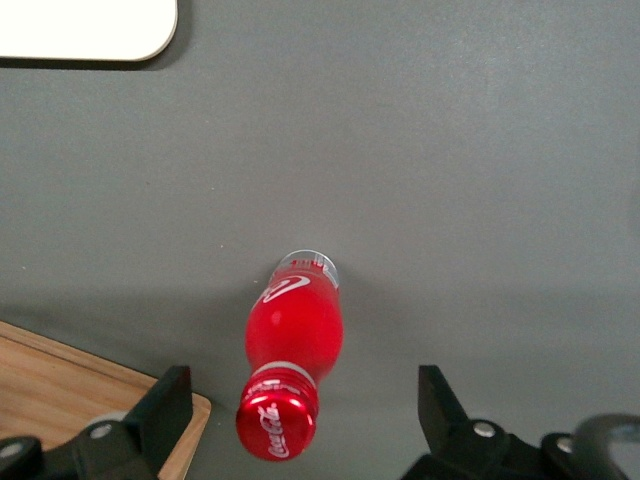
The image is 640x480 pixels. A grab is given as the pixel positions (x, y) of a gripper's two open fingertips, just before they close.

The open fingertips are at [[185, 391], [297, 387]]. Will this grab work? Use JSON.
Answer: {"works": false, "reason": "finger_hits_object"}

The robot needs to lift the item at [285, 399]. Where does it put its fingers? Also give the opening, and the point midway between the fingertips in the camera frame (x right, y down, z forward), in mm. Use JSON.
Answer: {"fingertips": [[221, 371], [342, 390]], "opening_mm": 50, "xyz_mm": [-17, 58, 158]}

